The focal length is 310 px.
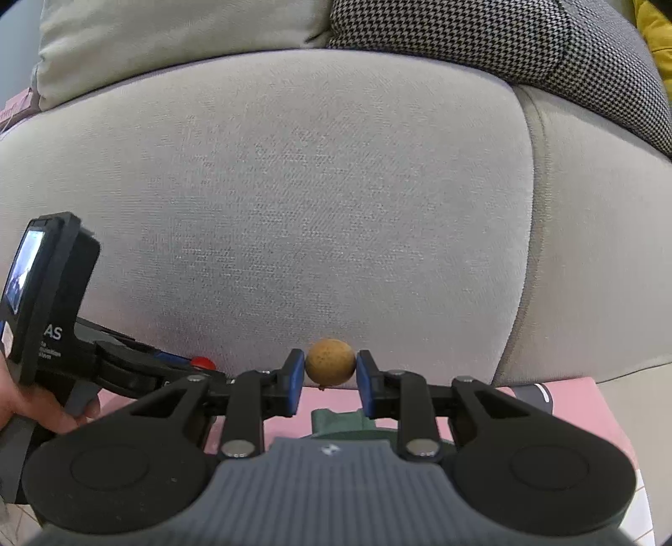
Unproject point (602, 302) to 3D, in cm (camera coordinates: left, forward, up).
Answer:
(-31.1, 27.5, -2.2)

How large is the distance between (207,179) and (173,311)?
12.5 centimetres

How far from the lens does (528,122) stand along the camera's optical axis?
0.788 feet

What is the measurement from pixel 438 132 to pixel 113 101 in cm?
31.9

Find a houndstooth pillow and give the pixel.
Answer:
(525, 42)

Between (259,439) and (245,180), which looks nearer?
(259,439)

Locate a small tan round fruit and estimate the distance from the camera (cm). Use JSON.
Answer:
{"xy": [331, 368], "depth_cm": 13.2}

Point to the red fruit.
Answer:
[203, 362]

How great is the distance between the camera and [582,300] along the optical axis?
0.274 metres

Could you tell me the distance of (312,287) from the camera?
26.1 centimetres

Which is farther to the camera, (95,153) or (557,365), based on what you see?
(557,365)

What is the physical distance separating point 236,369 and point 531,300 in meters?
0.302

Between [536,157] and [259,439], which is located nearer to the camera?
[259,439]

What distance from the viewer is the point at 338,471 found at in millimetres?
50

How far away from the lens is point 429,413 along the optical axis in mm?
72

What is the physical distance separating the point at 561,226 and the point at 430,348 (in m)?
0.181

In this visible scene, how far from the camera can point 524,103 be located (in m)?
0.243

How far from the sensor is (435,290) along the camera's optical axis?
0.265 metres

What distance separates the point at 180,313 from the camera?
0.875ft

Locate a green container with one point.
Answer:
(340,422)

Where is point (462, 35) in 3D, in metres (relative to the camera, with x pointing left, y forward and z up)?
(-0.118, 0.213, 0.237)
